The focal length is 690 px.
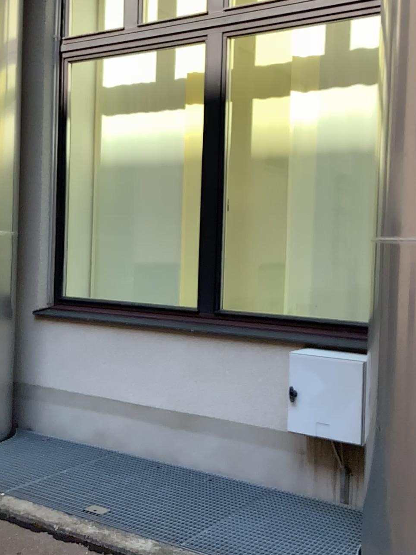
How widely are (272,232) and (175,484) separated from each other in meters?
1.66

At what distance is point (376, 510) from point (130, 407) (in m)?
2.03

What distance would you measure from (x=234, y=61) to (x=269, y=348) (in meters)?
1.97

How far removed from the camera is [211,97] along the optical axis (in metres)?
4.62

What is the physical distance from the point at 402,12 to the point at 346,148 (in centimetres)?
159

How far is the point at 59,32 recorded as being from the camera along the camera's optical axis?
4.82 metres

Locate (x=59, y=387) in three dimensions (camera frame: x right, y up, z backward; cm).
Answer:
(-99, -74, -467)

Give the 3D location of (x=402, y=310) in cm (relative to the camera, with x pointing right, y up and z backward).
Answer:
(72, -12, -255)

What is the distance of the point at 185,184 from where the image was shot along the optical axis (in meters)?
4.76

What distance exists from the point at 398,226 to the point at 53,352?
2.84 metres

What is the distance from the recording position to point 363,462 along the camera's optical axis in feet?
11.4

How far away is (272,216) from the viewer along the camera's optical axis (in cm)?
439

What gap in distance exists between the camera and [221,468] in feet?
13.0

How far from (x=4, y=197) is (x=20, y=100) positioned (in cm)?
79

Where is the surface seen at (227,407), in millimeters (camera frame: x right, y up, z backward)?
(112, -738, -3958)

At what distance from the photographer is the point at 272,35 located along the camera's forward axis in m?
4.36

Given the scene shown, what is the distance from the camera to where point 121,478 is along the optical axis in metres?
3.76

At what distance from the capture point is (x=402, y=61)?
8.30 ft
